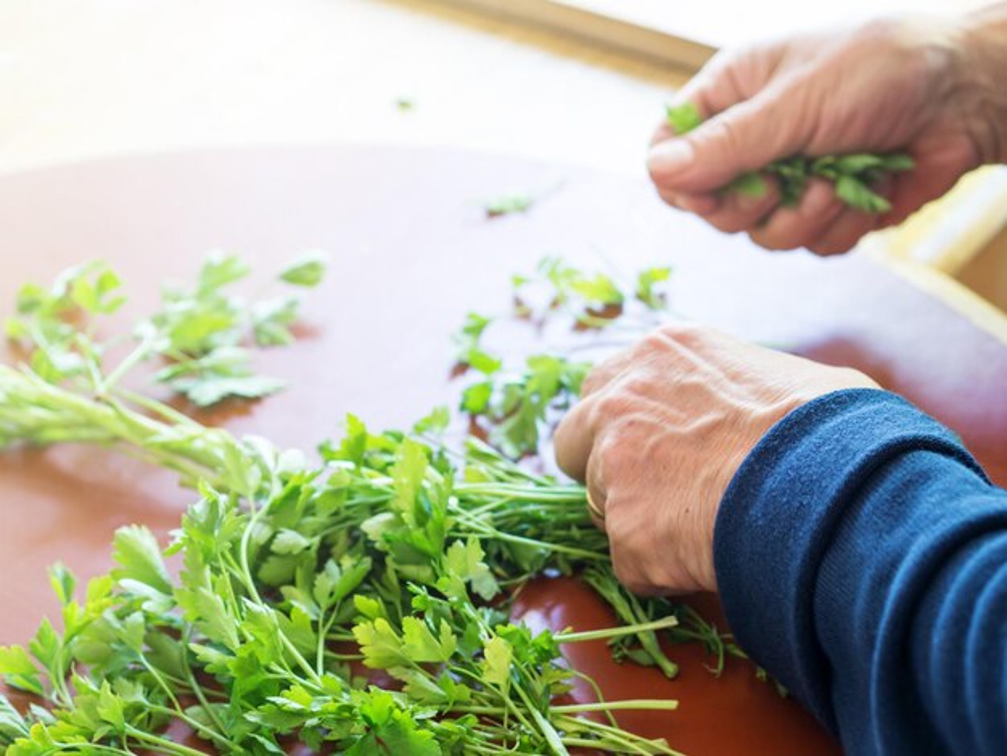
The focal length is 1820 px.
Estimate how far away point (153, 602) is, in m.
0.61
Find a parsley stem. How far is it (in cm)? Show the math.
Pixel: (616, 631)
Edges: (557, 640), (678, 621)
Apparent size = √((678 − 557)² + (640 − 621)²) = 122 px
Actual size ≈ 4.1 cm
Distance = focal length × actual size / apparent size = 1820 × 4.1 / 122 = 61.2 cm
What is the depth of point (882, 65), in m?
0.76
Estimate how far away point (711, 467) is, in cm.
61.2
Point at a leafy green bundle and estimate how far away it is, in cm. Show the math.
Pixel: (809, 168)
Edges: (668, 123), (890, 203)
Apparent size = √((890 − 668)² + (203 − 123)²) = 236 px
Actual size ≈ 10.0 cm
Distance = focal length × actual size / apparent size = 1820 × 10.0 / 236 = 77.1 cm
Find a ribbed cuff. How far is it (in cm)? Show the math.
Pixel: (805, 521)
Edges: (750, 653), (863, 390)
Apparent size = √((863 − 750)² + (653 − 390)²) = 286 px
Actual size ≈ 9.1 cm
Distance = focal length × actual size / apparent size = 1820 × 9.1 / 286 = 57.9 cm
